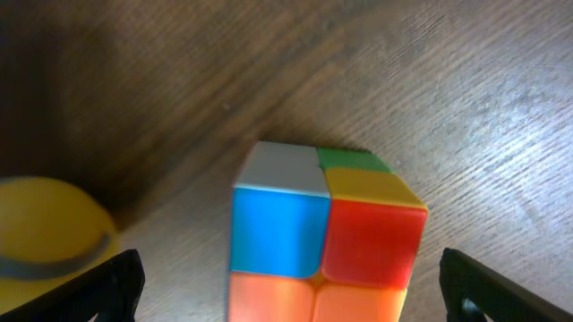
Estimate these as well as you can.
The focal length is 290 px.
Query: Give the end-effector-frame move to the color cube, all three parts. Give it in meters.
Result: right 0.012 metres; up 0.028 metres; back 0.011 metres
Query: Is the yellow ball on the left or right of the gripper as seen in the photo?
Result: left
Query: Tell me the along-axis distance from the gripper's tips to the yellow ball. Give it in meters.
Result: about 0.006 metres
